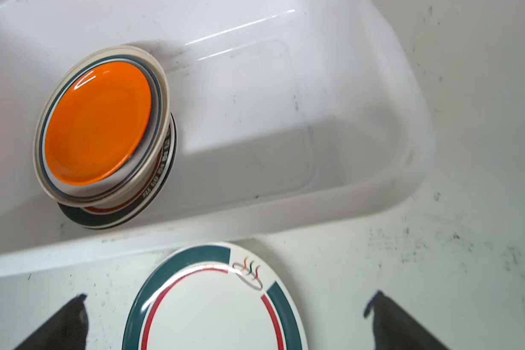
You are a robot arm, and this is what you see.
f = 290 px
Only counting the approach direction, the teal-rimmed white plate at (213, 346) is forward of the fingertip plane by 0.10 metres.
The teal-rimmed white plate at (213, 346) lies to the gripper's left.
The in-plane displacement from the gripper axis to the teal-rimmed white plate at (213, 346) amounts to 0.01 metres left and 0.19 metres down.
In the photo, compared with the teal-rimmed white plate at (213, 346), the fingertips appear higher.
